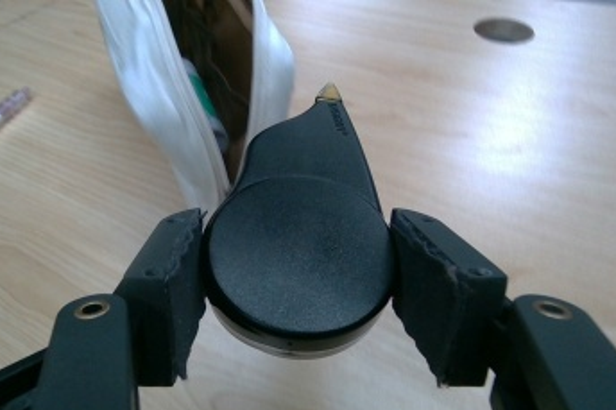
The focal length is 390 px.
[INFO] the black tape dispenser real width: 4.4 cm
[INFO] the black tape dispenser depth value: 8.7 cm
